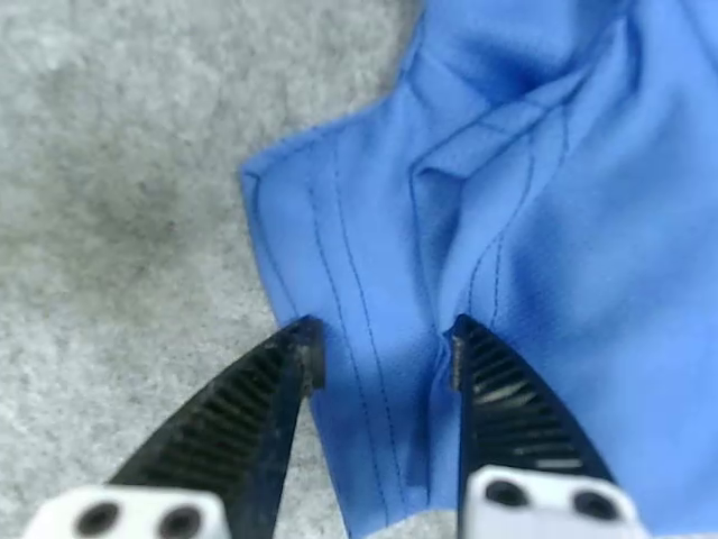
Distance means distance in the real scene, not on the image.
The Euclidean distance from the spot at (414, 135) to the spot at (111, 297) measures 3.5 inches.
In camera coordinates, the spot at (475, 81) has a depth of 4.6 inches.
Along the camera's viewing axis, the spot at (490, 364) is 4.3 inches out.
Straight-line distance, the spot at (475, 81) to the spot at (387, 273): 1.9 inches.
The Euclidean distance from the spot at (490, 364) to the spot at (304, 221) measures 2.1 inches.
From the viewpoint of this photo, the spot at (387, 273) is 5.0 inches away.
